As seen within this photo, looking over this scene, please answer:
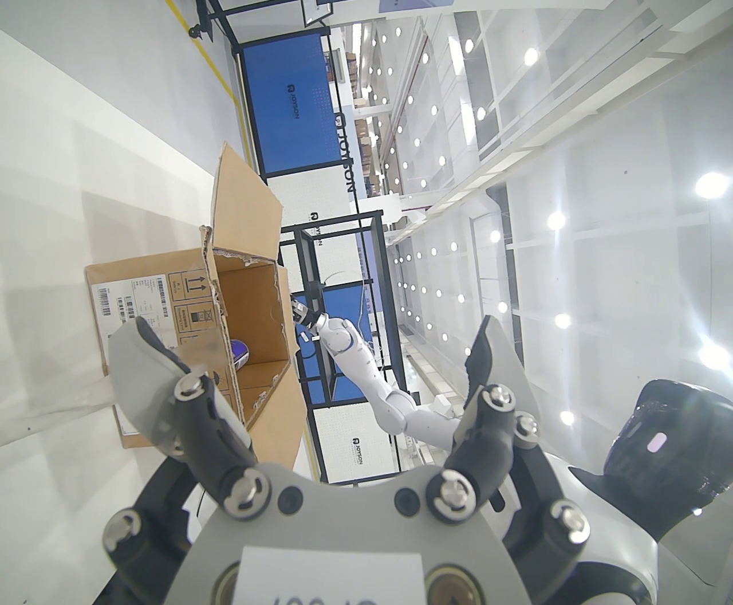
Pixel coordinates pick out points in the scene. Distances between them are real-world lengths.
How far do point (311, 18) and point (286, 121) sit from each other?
0.955m

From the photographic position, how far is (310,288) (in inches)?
46.93

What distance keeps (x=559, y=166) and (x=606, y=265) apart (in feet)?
5.551

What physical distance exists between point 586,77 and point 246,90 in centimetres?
428.7

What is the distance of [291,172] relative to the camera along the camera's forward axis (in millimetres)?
3116

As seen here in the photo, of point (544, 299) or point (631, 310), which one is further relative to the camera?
point (544, 299)

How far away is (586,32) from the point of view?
2.844 meters

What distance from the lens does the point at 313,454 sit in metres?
3.311

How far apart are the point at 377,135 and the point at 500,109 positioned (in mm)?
2443

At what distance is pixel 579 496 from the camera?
1.323ft

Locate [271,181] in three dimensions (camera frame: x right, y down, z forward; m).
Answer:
(-0.908, -1.457, 3.135)

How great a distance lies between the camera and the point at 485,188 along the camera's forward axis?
508.5 centimetres

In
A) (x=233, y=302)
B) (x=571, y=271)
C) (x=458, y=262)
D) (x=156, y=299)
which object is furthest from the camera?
(x=458, y=262)

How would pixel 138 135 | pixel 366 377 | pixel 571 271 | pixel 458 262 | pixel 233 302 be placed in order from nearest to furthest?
pixel 138 135 < pixel 233 302 < pixel 366 377 < pixel 571 271 < pixel 458 262

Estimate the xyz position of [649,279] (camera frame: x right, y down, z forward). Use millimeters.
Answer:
(3801, -352, 3218)

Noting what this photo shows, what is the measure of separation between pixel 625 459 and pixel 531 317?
16.481 ft

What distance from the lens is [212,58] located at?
2.370 meters

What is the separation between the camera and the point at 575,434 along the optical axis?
13.767 ft

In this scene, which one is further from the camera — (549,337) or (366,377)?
(549,337)

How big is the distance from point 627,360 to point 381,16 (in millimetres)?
5319

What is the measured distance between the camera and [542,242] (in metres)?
4.394

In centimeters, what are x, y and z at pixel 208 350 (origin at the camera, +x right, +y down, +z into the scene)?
(-16.7, 5.1, 32.0)
